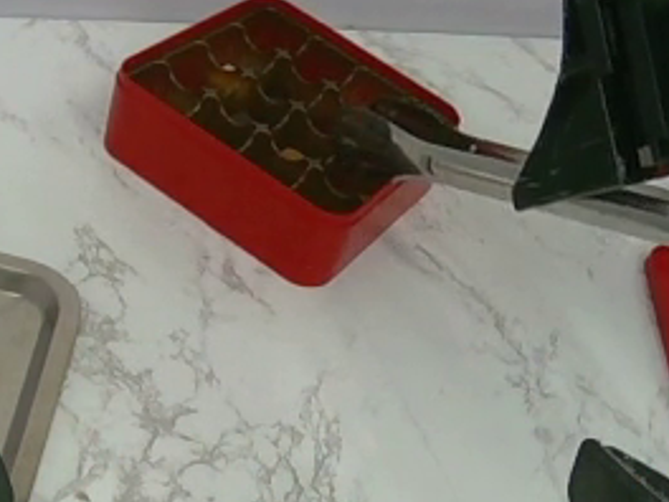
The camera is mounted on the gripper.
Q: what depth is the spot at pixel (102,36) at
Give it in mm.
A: 754 mm
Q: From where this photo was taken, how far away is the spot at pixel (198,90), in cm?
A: 66.8 cm
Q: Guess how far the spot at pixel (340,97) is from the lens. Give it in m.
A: 0.713 m
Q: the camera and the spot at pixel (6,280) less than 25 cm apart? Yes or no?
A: No
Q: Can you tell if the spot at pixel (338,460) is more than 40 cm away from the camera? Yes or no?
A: Yes
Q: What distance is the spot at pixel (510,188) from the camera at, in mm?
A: 544 mm
